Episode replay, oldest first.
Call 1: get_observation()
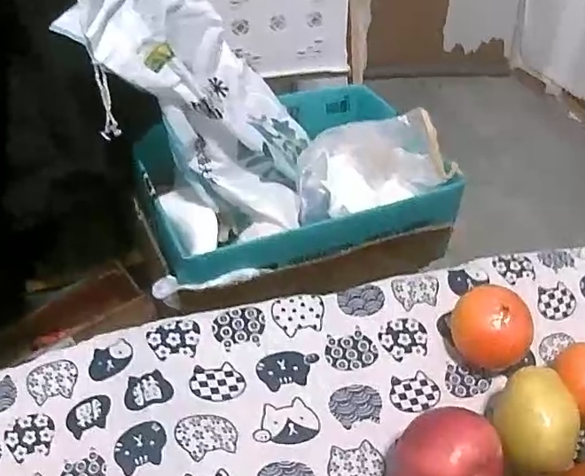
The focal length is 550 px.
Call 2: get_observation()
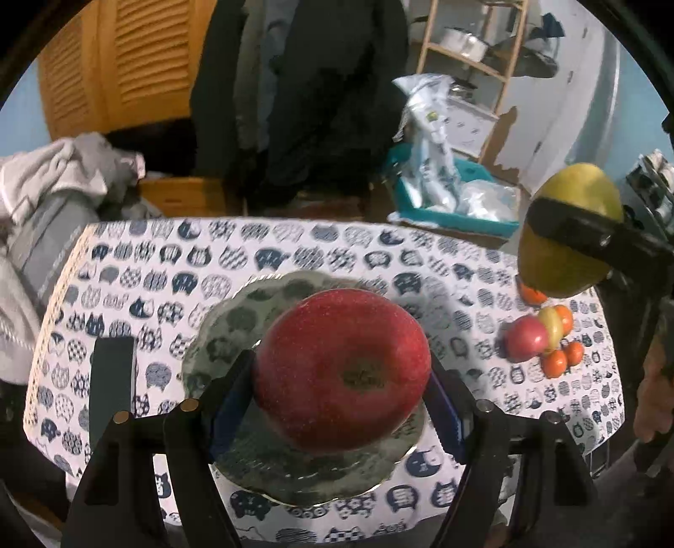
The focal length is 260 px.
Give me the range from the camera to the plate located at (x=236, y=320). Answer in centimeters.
The plate located at (x=236, y=320) lies at roughly 30.5 centimeters from the camera.
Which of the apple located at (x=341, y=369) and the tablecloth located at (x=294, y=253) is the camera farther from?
Of the two, the apple located at (x=341, y=369) and the tablecloth located at (x=294, y=253), the farther is the tablecloth.
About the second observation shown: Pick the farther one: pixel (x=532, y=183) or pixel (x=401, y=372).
Of the two, pixel (x=532, y=183) and pixel (x=401, y=372), the farther is pixel (x=532, y=183).
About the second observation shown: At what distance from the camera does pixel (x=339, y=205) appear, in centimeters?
The photo places pixel (x=339, y=205) at a depth of 79.3 centimeters.
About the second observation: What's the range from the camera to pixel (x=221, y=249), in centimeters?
The camera is separated from pixel (x=221, y=249) by 34.5 centimeters.
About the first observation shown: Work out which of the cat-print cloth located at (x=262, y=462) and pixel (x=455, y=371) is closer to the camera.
The nearer to the camera, of the cat-print cloth located at (x=262, y=462) and pixel (x=455, y=371), is the cat-print cloth located at (x=262, y=462).
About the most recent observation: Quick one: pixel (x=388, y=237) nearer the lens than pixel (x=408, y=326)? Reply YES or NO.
NO.
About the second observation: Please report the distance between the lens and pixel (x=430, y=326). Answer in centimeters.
Relative to the camera, pixel (x=430, y=326) sits at a depth of 30.3 centimeters.
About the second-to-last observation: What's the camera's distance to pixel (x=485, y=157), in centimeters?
The camera sees pixel (x=485, y=157) at a depth of 139.8 centimeters.
